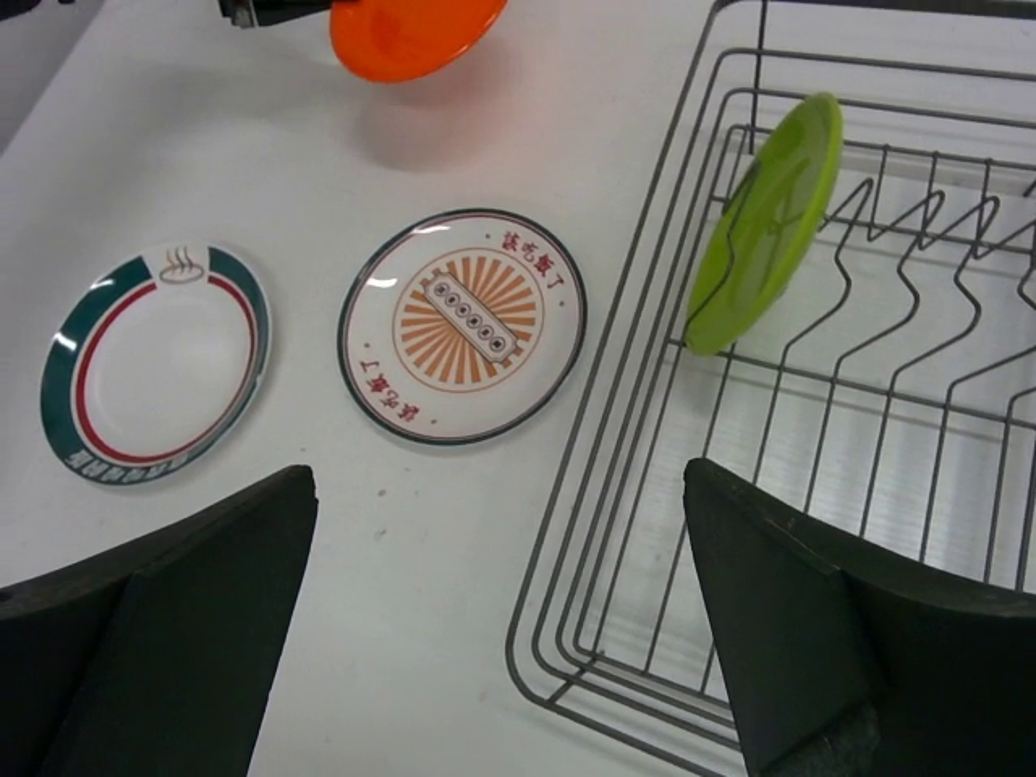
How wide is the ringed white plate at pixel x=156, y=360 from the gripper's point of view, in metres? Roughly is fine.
about 0.20 m
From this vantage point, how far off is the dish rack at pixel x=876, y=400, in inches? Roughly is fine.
about 15 in
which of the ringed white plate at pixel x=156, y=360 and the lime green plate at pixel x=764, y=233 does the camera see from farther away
the ringed white plate
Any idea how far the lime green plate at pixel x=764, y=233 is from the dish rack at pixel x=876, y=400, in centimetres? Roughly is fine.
about 13 cm
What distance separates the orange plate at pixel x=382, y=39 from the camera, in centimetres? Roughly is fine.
about 46 cm
